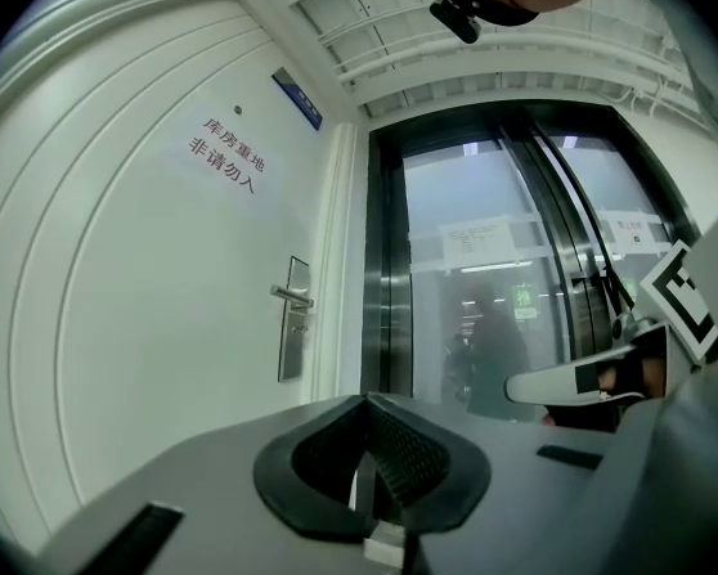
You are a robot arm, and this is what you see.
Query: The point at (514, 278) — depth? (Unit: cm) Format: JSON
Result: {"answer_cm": 67.3}
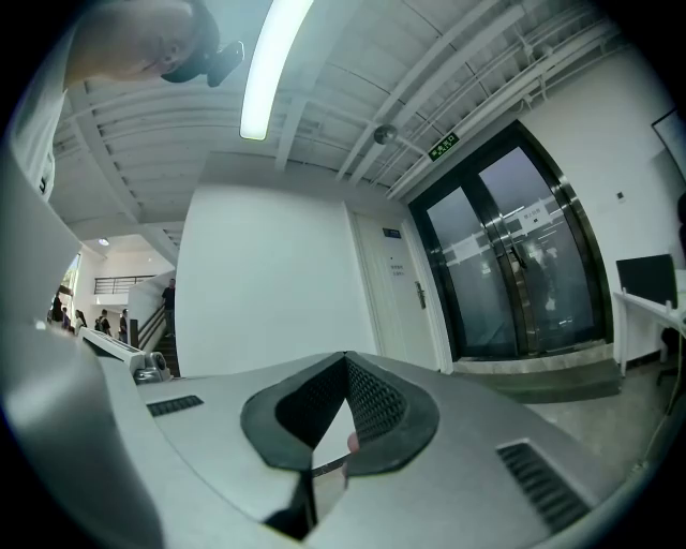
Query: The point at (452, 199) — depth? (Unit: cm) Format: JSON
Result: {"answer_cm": 178.9}
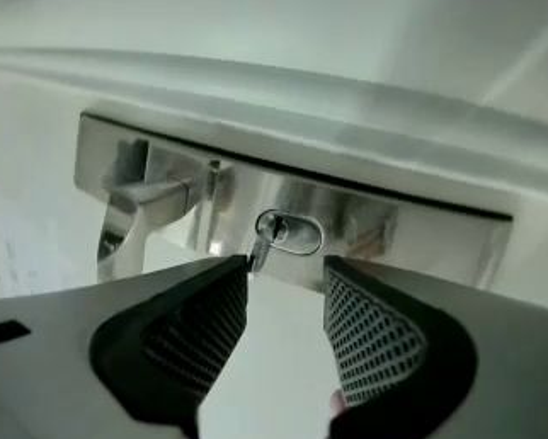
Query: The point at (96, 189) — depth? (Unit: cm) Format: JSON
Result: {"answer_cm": 20.1}
